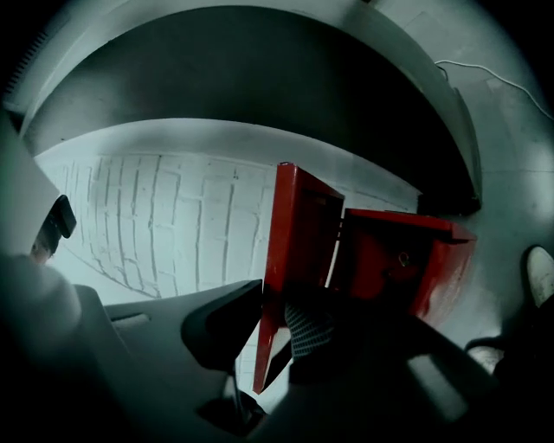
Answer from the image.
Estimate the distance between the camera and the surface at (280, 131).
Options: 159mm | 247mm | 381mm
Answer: 247mm
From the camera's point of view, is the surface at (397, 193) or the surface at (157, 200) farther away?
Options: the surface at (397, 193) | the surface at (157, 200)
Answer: the surface at (397, 193)
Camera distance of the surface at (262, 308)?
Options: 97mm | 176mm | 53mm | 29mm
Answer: 97mm
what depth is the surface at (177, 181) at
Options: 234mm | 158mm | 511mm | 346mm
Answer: 234mm
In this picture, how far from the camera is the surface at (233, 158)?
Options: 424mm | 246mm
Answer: 246mm
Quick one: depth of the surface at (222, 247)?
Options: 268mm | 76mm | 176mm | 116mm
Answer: 268mm
